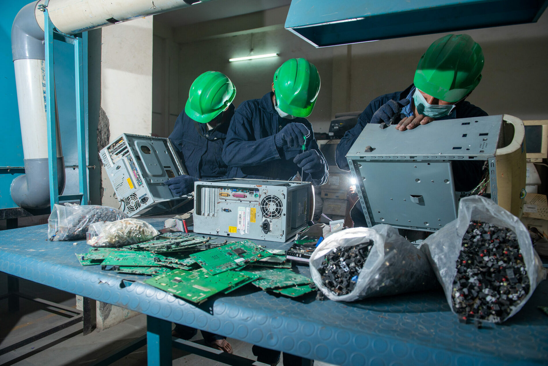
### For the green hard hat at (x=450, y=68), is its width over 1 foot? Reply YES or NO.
NO

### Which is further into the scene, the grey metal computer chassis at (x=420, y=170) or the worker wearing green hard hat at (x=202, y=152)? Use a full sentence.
Out of the grey metal computer chassis at (x=420, y=170) and the worker wearing green hard hat at (x=202, y=152), the one further from the camera is the worker wearing green hard hat.

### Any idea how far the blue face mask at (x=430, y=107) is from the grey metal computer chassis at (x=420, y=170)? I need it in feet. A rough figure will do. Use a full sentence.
The segment joining the blue face mask at (x=430, y=107) and the grey metal computer chassis at (x=420, y=170) has a length of 1 foot.

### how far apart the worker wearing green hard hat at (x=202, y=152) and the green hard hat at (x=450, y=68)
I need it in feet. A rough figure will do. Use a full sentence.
The distance of the worker wearing green hard hat at (x=202, y=152) from the green hard hat at (x=450, y=68) is about 4 feet.

